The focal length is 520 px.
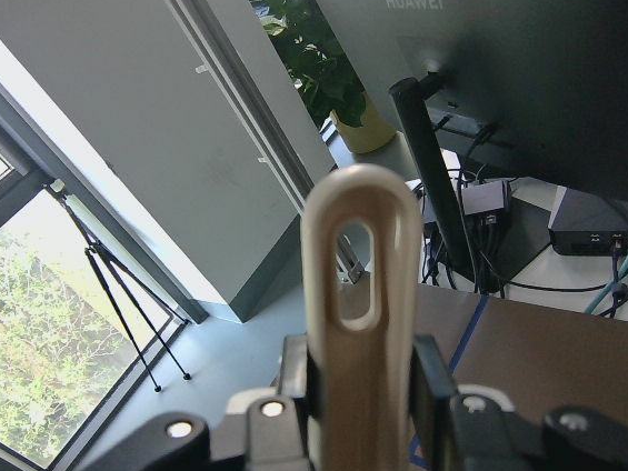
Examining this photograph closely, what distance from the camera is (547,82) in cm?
54.5

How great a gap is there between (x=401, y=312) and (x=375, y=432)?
0.039 m

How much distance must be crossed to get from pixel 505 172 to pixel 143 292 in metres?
1.691

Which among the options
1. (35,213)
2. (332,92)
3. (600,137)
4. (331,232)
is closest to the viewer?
(331,232)

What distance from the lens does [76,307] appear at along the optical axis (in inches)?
80.00

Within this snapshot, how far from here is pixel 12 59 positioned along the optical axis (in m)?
1.461

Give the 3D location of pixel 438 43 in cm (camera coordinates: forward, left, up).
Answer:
(63.7, -15.3, 23.7)

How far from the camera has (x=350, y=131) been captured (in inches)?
103.04

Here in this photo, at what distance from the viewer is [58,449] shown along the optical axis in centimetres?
204.2

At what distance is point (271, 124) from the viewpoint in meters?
0.655

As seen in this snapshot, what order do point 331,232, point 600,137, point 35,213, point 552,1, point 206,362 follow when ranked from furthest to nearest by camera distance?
point 206,362 → point 35,213 → point 600,137 → point 552,1 → point 331,232

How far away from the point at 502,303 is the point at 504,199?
22.4 centimetres

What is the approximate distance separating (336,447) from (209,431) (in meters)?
0.054

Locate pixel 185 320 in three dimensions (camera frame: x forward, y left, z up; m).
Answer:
(2.306, 0.568, -0.375)

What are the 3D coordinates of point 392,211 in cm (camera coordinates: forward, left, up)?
(13.0, -2.0, 0.6)

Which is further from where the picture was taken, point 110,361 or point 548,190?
point 110,361

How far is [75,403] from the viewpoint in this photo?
81.54 inches

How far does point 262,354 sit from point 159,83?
104.2 cm

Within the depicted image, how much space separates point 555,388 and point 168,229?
1529 millimetres

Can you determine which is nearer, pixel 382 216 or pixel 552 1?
pixel 382 216

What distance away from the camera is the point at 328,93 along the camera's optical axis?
7.475ft

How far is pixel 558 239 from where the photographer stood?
741 millimetres

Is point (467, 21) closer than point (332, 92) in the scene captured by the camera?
Yes
